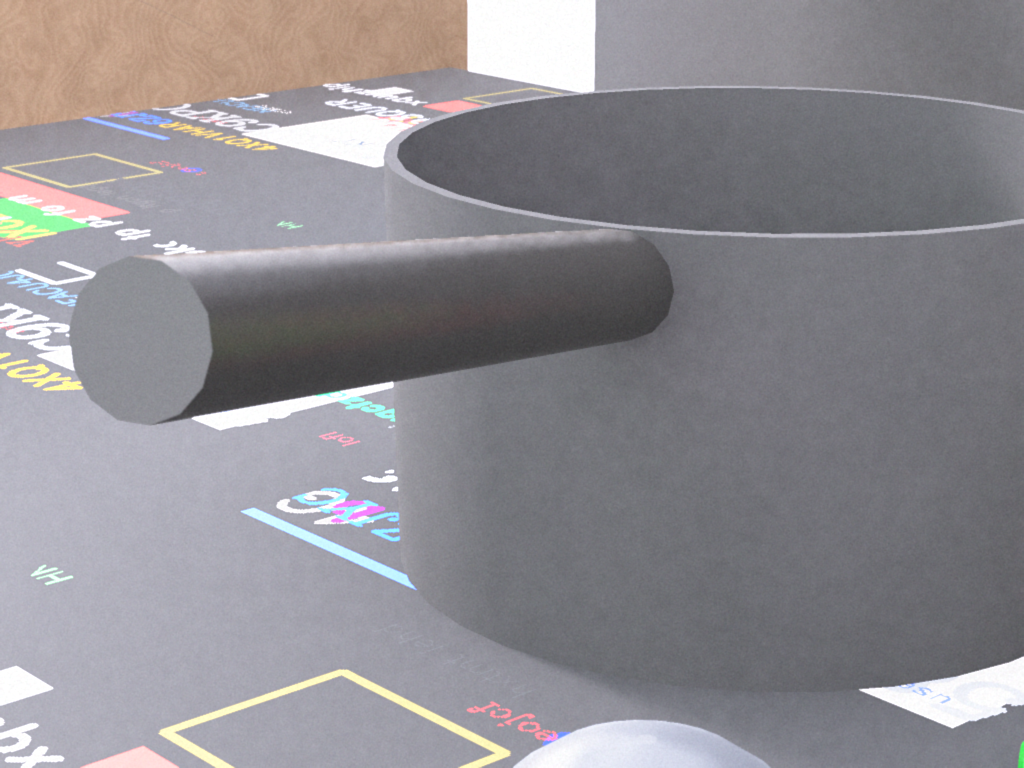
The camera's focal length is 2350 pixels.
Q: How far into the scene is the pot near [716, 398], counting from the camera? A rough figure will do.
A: 46 cm.
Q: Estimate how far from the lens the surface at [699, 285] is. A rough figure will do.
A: 45 cm.
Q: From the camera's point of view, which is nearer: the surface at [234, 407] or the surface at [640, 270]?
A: The surface at [234, 407].
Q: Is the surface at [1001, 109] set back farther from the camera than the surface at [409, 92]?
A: No.
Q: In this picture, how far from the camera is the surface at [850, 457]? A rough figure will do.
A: 46 cm.
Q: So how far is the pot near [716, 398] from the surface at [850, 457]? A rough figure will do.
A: 3 cm.
